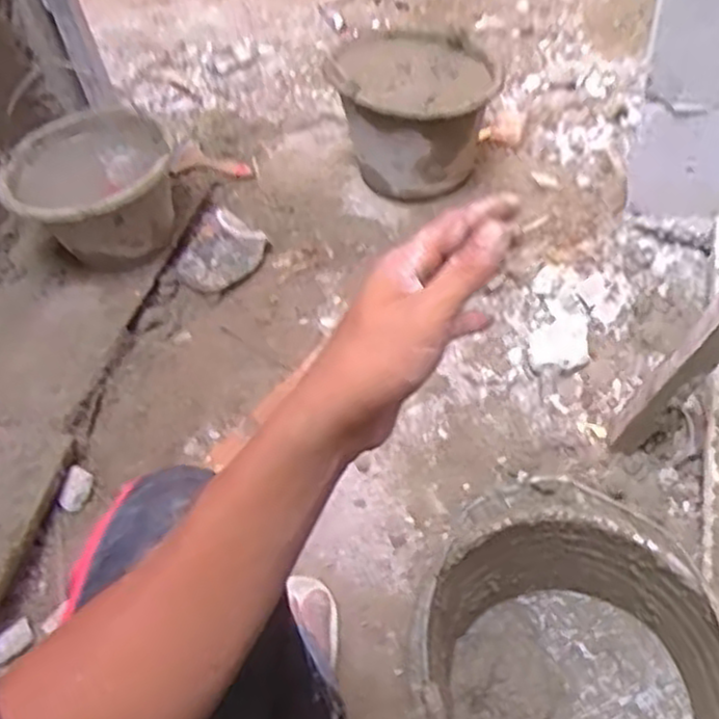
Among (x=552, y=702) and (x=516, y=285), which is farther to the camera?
(x=516, y=285)

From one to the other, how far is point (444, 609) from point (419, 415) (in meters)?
0.360

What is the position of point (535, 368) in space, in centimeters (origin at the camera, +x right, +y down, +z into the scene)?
(24.1, 1.1, 106.7)

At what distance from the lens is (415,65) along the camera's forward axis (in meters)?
1.217

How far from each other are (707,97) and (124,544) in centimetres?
90.2

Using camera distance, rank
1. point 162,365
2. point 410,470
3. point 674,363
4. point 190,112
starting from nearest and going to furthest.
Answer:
point 674,363
point 410,470
point 162,365
point 190,112

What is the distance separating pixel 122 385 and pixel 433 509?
48.3 centimetres

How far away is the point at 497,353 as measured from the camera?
110.0cm

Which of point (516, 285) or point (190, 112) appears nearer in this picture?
point (516, 285)

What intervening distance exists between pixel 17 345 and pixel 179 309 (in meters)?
0.239

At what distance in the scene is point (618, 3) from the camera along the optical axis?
1539 mm

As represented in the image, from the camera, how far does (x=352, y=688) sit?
856 mm

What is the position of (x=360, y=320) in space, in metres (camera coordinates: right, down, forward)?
(0.000, -0.020, 0.388)

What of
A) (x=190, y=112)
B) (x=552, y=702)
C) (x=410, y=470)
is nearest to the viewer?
(x=552, y=702)

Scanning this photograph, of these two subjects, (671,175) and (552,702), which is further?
(671,175)

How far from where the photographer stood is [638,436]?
95.9cm

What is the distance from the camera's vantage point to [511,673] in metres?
0.764

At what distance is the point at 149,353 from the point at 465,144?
573 millimetres

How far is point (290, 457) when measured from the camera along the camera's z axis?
39.2cm

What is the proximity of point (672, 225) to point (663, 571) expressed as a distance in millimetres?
639

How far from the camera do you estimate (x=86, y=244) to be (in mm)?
1206

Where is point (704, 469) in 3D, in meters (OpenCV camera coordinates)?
(0.406, 0.128, 0.920)

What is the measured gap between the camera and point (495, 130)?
137.9 centimetres
